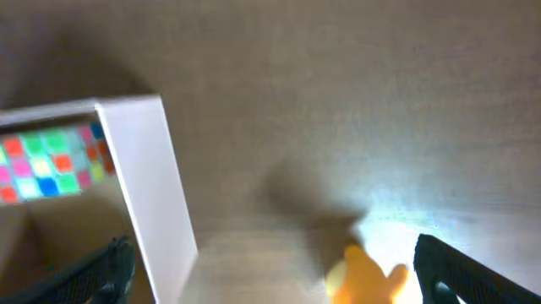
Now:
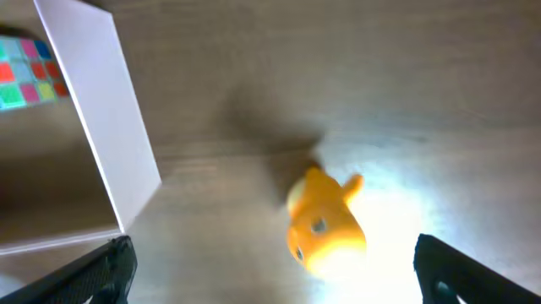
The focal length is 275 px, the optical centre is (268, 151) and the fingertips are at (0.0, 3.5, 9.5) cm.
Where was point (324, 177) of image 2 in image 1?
[365, 260]
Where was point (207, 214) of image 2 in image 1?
[244, 286]
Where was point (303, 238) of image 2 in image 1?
out of view
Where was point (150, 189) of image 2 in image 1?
[189, 264]
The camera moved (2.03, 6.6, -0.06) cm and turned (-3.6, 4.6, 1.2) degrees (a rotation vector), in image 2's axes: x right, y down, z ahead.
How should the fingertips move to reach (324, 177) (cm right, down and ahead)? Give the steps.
Same point in image 1: (365, 260)
Lens distortion: small
Corrected for the turn = (365, 260) rotated by (3.6, -4.6, -1.2) degrees = (341, 236)
Disparity in y = 236 - 177 = 59 px
Pixels from centre = 236 - 151 = 85 px
Depth = (focal length * move down - pixels from centre * move ahead) / disparity = (275 * 6.6 - 85 * (-0.06)) / 59 = (1815 - (-5.1)) / 59 = 1820.1 / 59 = 30.8 cm
Right of the camera = (x - centre x) * depth / focal length = (324 - 268) * 30.8 / 275 = 6.3 cm
Down from the camera = (y - centre y) * depth / focal length = (177 - 151) * 30.8 / 275 = 2.9 cm
From the fingertips = (right, down, depth) - fingertips = (6.3, 2.9, 30.8) - (0.0, 3.5, 9.5) = (6.3, -0.6, 21.3) cm
Between the fingers? no
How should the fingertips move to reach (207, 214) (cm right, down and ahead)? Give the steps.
Same point in image 1: (244, 286)
Lens distortion: small
Corrected for the turn = (244, 286) rotated by (3.6, -4.6, -1.2) degrees = (225, 267)
Disparity in y = 267 - 214 = 53 px
Pixels from centre = 267 - 151 = 116 px
Depth = (focal length * move down - pixels from centre * move ahead) / disparity = (275 * 6.6 - 116 * (-0.06)) / 53 = (1815 - (-6.96)) / 53 = 1821.96 / 53 = 34.4 cm
Right of the camera = (x - centre x) * depth / focal length = (207 - 268) * 34.4 / 275 = -7.6 cm
Down from the camera = (y - centre y) * depth / focal length = (214 - 151) * 34.4 / 275 = 7.9 cm
From the fingertips = (right, down, depth) - fingertips = (-7.6, 7.9, 34.4) - (0.0, 3.5, 9.5) = (-7.6, 4.4, 24.9) cm
Between the fingers? no
